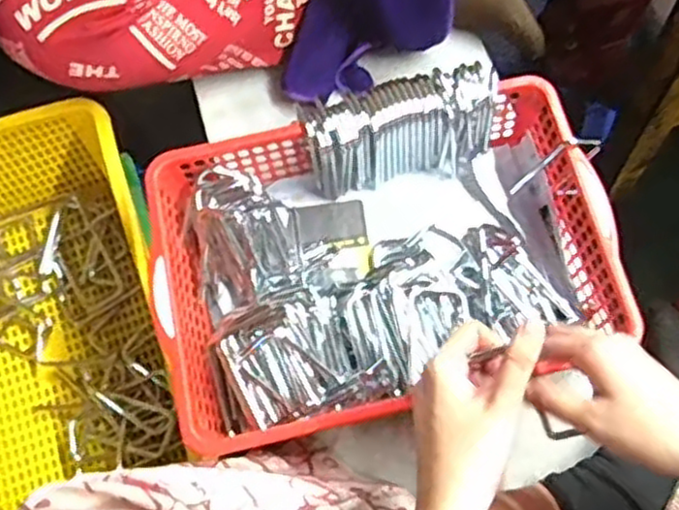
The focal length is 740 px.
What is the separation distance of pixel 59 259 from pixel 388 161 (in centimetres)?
37.6

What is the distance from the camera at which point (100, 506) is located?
1.649ft

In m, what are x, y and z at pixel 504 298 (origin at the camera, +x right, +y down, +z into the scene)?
(0.135, 0.035, 0.593)

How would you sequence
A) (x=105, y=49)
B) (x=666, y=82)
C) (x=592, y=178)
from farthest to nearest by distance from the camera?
1. (x=666, y=82)
2. (x=105, y=49)
3. (x=592, y=178)

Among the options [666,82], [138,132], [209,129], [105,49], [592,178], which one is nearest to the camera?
[592,178]

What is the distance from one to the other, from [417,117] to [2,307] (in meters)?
0.48

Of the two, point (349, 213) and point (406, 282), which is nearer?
point (406, 282)

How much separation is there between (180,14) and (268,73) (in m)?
0.12

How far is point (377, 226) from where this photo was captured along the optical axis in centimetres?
70.6

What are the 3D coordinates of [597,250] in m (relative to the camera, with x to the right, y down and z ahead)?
(0.214, -0.004, 0.597)

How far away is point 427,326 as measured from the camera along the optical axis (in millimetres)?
600

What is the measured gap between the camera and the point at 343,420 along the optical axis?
566 millimetres

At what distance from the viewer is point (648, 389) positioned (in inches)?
16.73

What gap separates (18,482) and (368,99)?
1.639 feet

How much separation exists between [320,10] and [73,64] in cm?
23.0

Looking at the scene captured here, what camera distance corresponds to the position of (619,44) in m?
0.91

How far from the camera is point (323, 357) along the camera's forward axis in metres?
0.61

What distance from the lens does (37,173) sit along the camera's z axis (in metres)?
0.79

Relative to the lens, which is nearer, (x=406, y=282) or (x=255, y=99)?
(x=406, y=282)

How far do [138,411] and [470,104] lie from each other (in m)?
0.43

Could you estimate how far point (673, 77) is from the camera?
84.0 cm

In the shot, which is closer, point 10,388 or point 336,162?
point 336,162

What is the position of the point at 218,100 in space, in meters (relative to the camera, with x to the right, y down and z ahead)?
(-0.122, -0.158, 0.763)
